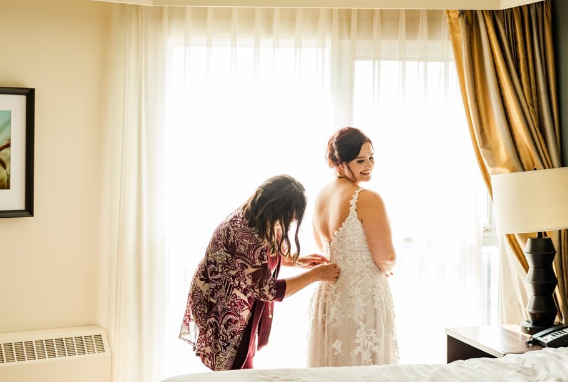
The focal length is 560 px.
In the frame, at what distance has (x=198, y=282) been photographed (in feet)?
7.85

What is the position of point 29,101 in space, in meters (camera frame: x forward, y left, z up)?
(3.01, 1.38, 0.48)

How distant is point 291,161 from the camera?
123 inches

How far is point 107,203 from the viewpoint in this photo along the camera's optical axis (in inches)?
124

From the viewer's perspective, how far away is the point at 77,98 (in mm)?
3108

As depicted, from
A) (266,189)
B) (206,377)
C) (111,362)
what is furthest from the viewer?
(111,362)

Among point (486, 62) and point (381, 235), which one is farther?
point (486, 62)

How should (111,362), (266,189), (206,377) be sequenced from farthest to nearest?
(111,362)
(266,189)
(206,377)

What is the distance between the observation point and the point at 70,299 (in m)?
3.14

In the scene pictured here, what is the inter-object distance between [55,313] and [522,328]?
8.12 feet

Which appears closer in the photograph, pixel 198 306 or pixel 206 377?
pixel 206 377

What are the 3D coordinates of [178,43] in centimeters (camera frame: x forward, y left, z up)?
(313, 60, 83)

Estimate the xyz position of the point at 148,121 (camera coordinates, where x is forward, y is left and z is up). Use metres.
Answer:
(3.08, 0.75, 0.39)

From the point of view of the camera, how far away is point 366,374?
1824mm

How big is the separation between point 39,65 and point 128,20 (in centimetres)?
55

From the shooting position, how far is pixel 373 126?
3168 mm

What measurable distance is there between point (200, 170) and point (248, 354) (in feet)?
3.69

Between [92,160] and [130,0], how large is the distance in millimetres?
909

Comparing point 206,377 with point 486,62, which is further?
point 486,62

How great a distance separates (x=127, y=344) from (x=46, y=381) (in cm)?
44

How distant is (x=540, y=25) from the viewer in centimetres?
304

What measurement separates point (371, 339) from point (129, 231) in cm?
144

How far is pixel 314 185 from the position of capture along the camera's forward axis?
10.2 ft
